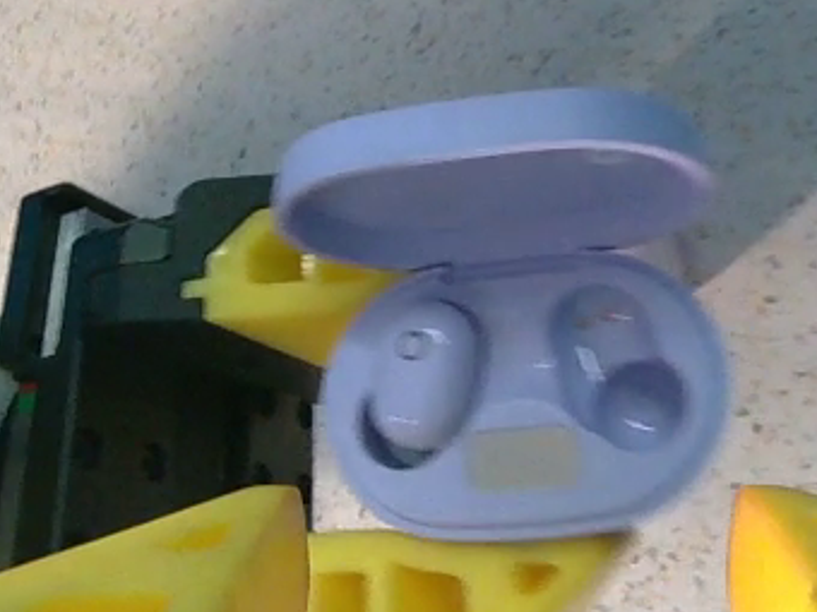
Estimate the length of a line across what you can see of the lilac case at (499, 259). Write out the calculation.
Physical span ≈ 6.0 cm
Opposite edges: (483, 96), (528, 538)
Apparent span = √((528 - 483)² + (538 - 96)²) = 444 px
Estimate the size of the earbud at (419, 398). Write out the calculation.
Physical span ≈ 2.3 cm
Opposite edges: (401, 457), (449, 306)
Apparent span = √((449 - 401)² + (457 - 306)²) = 158 px
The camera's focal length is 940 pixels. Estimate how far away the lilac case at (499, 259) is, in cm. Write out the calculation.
Depth = focal length × physical span / apparent span = 940 × 6.0 / 444 = 12.7 cm
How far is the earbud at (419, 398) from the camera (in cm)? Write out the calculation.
Depth = focal length × physical span / apparent span = 940 × 2.3 / 158 = 13.7 cm
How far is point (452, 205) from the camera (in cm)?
13.0
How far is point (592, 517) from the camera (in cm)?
12.5
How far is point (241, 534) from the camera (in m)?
0.079
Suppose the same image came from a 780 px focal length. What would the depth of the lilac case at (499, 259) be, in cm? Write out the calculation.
Depth = focal length × physical span / apparent span = 780 × 6.0 / 444 = 10.5 cm
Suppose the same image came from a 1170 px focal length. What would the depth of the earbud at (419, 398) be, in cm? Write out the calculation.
Depth = focal length × physical span / apparent span = 1170 × 2.3 / 158 = 17.0 cm
